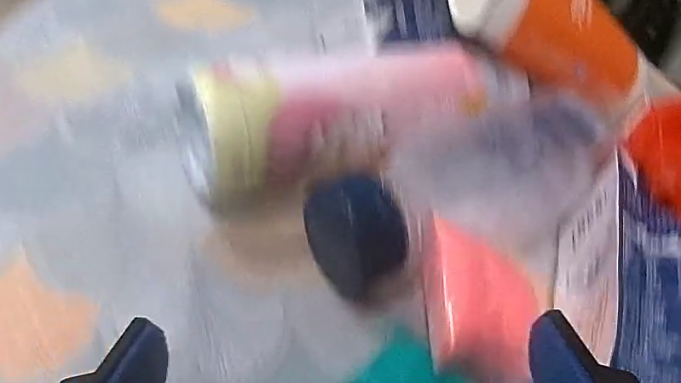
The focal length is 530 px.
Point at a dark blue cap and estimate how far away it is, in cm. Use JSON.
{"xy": [356, 229], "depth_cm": 17.1}
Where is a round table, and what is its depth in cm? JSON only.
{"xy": [11, 234], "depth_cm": 17.0}
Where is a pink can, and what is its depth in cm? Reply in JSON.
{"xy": [335, 123], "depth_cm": 20.6}
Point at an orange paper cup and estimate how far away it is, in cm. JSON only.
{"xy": [548, 20], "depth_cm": 23.3}
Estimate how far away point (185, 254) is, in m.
0.188
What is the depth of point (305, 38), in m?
0.306
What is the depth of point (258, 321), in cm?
17.6
